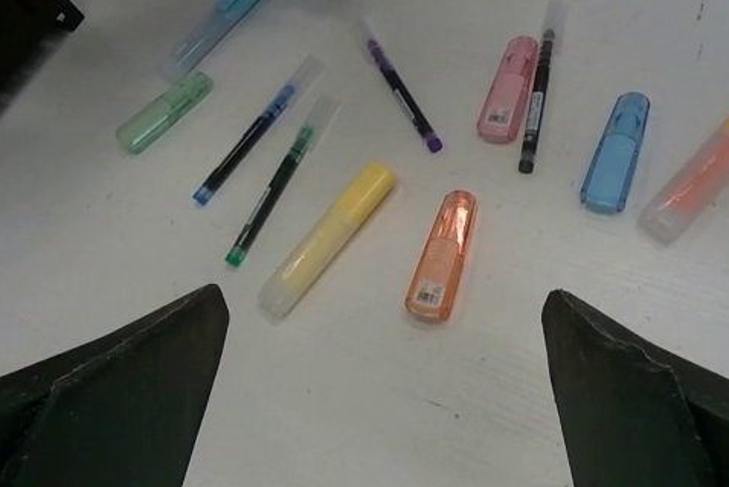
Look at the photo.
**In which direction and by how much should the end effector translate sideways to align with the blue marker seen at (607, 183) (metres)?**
From here, 0.124 m to the right.

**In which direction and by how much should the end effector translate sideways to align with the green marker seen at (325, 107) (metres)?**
From here, 0.058 m to the left.

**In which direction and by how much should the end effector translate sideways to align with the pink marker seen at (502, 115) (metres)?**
From here, 0.066 m to the right.

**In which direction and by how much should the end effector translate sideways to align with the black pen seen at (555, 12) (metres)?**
From here, 0.111 m to the right.

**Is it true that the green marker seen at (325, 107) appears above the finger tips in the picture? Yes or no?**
Yes.

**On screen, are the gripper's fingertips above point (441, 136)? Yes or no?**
No.

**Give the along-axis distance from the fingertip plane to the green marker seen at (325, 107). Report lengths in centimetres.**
The green marker seen at (325, 107) is 27.4 cm ahead.

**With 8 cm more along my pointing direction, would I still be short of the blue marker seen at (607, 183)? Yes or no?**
yes

